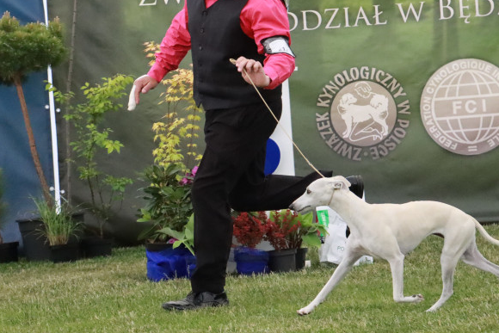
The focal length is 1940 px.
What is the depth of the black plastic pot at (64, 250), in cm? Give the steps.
Opposite edges: (50, 254), (79, 250)
True size ≈ 22.5 cm
Size in the image = sqrt((79 - 50)^2 + (254 - 250)^2) = 29 px
Depth = focal length * true size / size in the image = 1940 * 22.5 / 29 = 1505.2 cm
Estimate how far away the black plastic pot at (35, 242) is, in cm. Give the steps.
Opposite edges: (29, 218), (38, 261)
True size ≈ 34.7 cm
Size in the image = sqrt((38 - 29)^2 + (261 - 218)^2) = 44 px
Depth = focal length * true size / size in the image = 1940 * 34.7 / 44 = 1530.0 cm
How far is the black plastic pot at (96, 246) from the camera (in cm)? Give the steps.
Opposite edges: (80, 246), (112, 246)
True size ≈ 25.2 cm
Size in the image = 112 - 80 = 32 px
Depth = focal length * true size / size in the image = 1940 * 25.2 / 32 = 1527.8 cm
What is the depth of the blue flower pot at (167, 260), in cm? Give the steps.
Opposite edges: (146, 262), (195, 262)
True size ≈ 30.1 cm
Size in the image = 195 - 146 = 49 px
Depth = focal length * true size / size in the image = 1940 * 30.1 / 49 = 1191.7 cm
